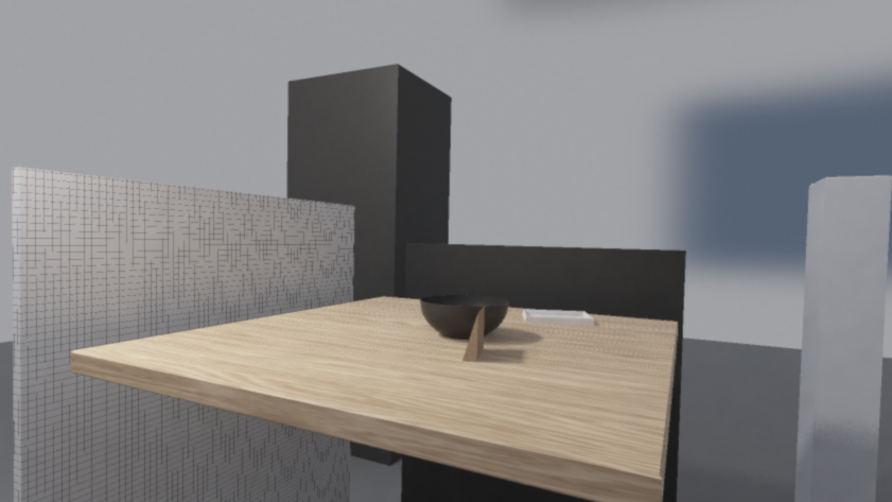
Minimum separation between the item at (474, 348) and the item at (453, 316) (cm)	3 cm
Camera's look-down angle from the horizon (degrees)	1°
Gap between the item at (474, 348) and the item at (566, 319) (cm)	26 cm
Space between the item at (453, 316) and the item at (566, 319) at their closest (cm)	12 cm
